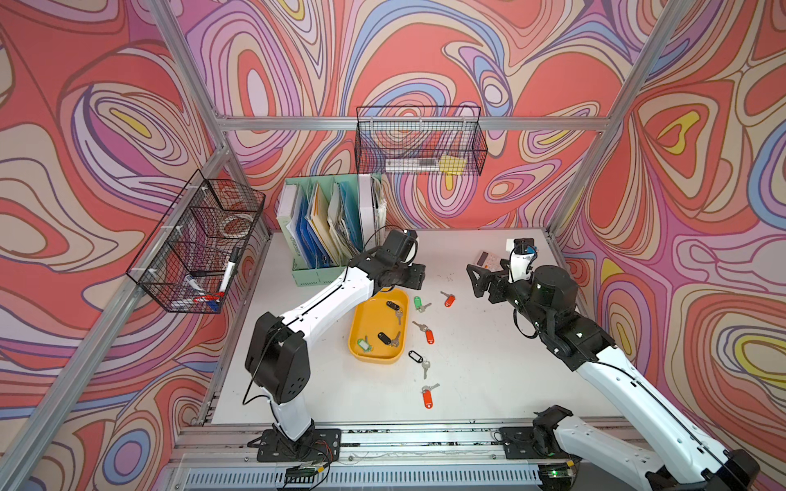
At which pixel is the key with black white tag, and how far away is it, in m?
(412, 354), 0.902 m
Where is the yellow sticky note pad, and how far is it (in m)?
(448, 163), 0.931 m
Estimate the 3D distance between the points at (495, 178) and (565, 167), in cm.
24.0
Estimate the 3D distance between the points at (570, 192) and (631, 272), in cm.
39.0
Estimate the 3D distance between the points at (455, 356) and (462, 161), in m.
0.593
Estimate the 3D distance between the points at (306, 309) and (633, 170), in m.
0.943
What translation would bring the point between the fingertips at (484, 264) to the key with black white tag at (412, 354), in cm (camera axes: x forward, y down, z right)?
18.3, 27.3, -16.3
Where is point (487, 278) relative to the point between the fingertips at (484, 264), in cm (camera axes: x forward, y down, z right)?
-9.4, 2.8, -2.2
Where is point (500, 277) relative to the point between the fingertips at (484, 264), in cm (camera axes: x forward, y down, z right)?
-10.4, 2.5, 0.1
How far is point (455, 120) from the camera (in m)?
0.905
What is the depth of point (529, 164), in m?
1.050
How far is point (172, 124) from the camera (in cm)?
75.5
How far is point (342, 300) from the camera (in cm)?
53.5
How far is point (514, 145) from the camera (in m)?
1.000
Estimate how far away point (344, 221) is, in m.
0.946
